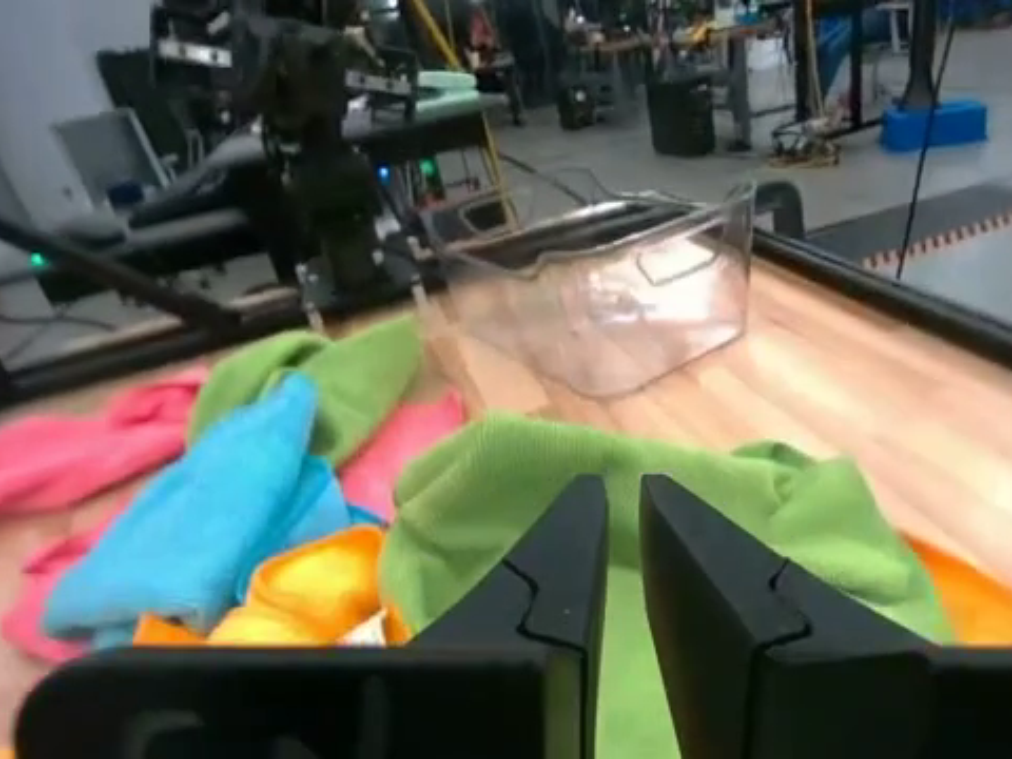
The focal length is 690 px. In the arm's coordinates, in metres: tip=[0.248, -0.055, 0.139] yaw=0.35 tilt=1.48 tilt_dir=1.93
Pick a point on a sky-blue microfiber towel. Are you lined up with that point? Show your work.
Sky-blue microfiber towel: at (161, 568)
Where the gripper would land if it went straight down: below the picture
Offset right in the picture ≈ -0.213 m
Offset up in the picture ≈ 0.147 m
Picture right, in the arm's axes = (cos(yaw), sin(yaw)) = (cos(0.35), sin(0.35)) = (0.939, 0.343)
Picture up, in the arm's axes = (-sin(yaw), cos(yaw)) = (-0.343, 0.939)
Move = offset right × picture right + offset up × picture up = -0.213 × (0.939, 0.343) + 0.147 × (-0.343, 0.939) = (-0.250, 0.065) m
New position = tip + move = (0.248, -0.055) + (-0.250, 0.065) = (-0.002, 0.010) m
Distance to move = √((-0.250)² + 0.065²) = 0.258 m
Lined up (within 0.02 m)? 0.258 ≥ 0.02, so no
